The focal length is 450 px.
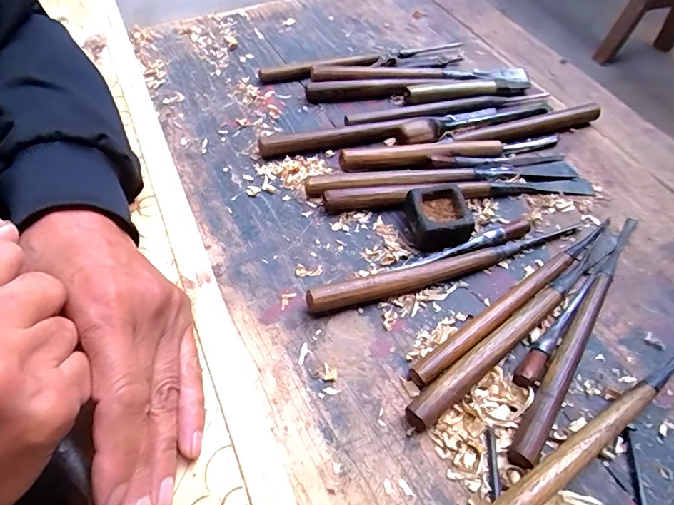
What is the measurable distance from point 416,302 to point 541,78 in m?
0.361

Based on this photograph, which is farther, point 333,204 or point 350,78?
point 350,78

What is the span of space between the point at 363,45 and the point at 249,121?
0.674 ft

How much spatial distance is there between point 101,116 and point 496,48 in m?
0.480

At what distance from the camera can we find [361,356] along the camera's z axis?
0.318 metres

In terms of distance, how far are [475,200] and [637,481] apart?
0.239 meters

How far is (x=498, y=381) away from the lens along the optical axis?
311mm

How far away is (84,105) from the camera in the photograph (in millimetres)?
337

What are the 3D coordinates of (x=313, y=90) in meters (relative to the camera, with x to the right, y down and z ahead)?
(-0.025, -0.174, 0.484)

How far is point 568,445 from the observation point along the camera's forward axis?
10.83 inches

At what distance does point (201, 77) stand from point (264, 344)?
337mm

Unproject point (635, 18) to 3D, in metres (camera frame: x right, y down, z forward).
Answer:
(0.994, -0.779, 1.506)

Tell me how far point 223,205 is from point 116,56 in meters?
0.217

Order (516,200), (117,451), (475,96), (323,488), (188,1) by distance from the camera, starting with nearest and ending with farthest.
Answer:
(117,451) < (323,488) < (516,200) < (475,96) < (188,1)

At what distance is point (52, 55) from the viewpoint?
1.136 feet

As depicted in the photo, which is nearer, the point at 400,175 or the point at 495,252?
the point at 495,252

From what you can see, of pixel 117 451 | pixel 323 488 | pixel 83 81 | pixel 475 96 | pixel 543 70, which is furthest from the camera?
pixel 543 70

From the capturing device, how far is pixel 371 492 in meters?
0.267

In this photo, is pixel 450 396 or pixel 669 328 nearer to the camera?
pixel 450 396

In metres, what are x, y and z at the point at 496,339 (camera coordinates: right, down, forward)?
(0.111, 0.061, 0.315)

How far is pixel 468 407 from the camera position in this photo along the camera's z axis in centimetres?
29.6

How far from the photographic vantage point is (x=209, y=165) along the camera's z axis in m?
0.423

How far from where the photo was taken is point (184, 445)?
23.7 centimetres
